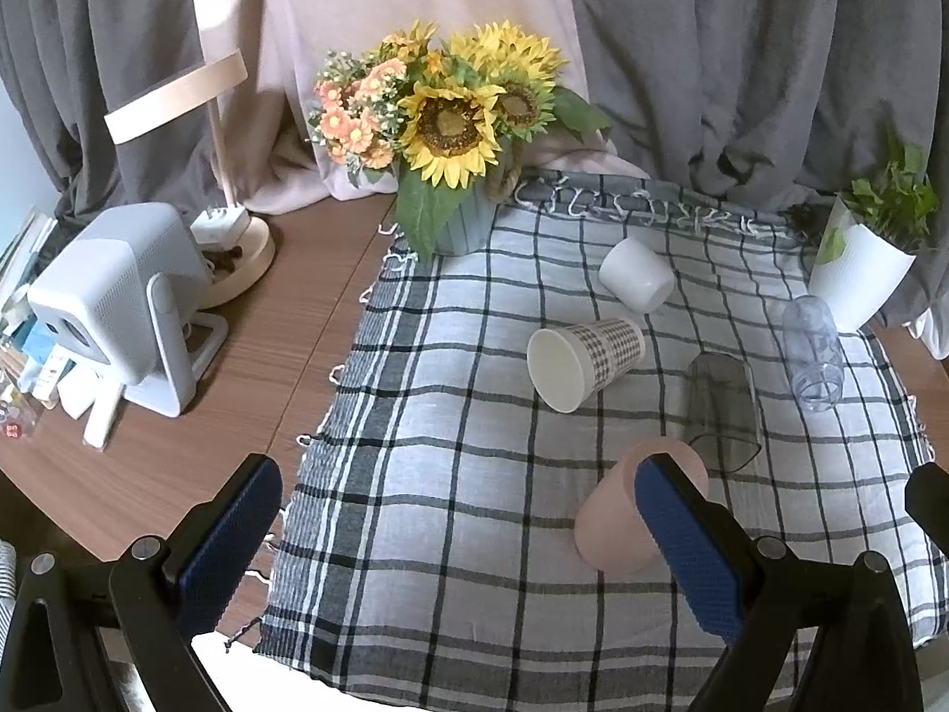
Q1. Is a rightward sweep from the image centre the one that risks meeting the white cup near <636, 273>?
A1. Yes.

Q2. If one sentence says the white cup near <636, 273> is not left of centre and another says the white cup near <636, 273> is not right of centre, which sentence is correct, the first or the second?
A2. The first.

Q3. Suppose the sunflower vase near <456, 139> is centered in the frame; which way should the camera turn to center the lamp near <218, 153> instead, left or right?
A3. Left.

Q4. If the robot pushed the lamp near <218, 153> sideways toward the houndstooth paper cup near <583, 360>, would it push to the right or left, as seen by the camera?
A4. Right.

Q5. If a divider were set up midway between the sunflower vase near <456, 139> and the white projector near <119, 308>, which compartment would the sunflower vase near <456, 139> end up in, from the camera's view: left or right?
A5. Right.

